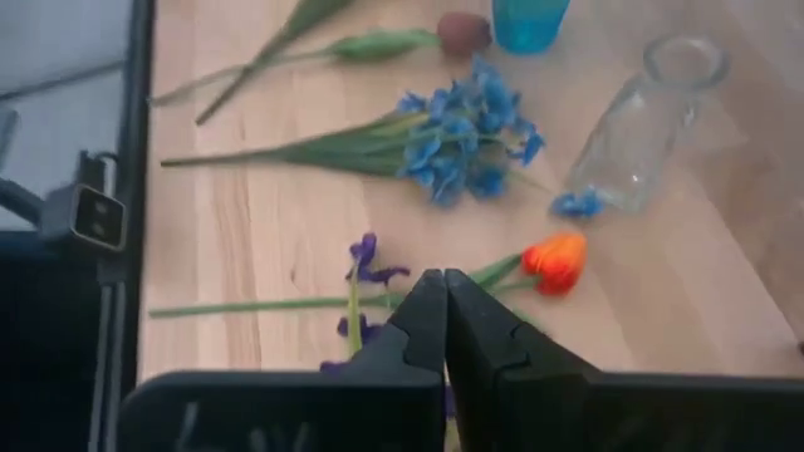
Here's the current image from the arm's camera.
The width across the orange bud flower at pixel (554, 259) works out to 37mm.
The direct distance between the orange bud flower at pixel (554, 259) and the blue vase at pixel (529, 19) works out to 197mm.
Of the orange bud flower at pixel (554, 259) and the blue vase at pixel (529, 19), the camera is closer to the orange bud flower.
